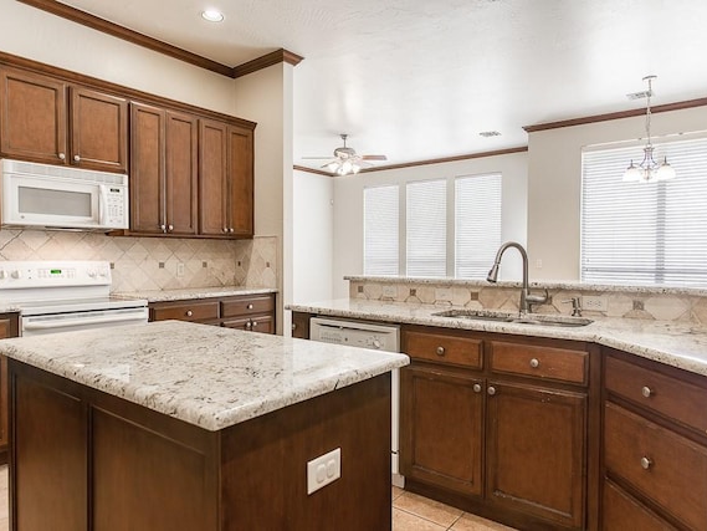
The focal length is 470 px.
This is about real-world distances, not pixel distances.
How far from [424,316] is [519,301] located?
1.98 ft

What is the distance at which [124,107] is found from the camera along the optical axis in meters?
3.40

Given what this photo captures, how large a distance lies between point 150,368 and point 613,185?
5456 mm

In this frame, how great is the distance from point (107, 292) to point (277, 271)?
1279mm

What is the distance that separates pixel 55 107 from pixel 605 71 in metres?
4.31

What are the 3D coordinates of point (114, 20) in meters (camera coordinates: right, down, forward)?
(-1.69, -1.74, 3.38)

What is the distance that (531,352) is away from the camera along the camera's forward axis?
207 centimetres

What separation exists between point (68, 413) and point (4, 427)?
1.82 m

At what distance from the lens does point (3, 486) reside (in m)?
2.57

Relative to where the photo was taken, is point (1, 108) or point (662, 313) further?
point (1, 108)

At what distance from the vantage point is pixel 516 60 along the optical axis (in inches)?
155

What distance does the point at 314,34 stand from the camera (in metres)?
3.49

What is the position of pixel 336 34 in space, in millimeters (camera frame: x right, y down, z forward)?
(-127, -1715, 3493)

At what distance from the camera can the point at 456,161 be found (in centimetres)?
762

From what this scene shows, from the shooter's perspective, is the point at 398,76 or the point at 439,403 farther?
the point at 398,76

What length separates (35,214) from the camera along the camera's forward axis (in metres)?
2.95

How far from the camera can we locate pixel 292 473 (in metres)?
1.08

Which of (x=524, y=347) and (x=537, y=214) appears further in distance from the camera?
(x=537, y=214)

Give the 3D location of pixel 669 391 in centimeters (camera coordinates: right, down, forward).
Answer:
(106, 42, 155)

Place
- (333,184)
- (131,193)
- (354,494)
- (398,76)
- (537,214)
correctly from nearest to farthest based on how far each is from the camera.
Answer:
(354,494)
(131,193)
(398,76)
(537,214)
(333,184)

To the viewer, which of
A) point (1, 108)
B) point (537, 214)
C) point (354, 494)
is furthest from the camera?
point (537, 214)

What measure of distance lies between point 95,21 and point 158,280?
1.95 m

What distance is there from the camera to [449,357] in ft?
7.54
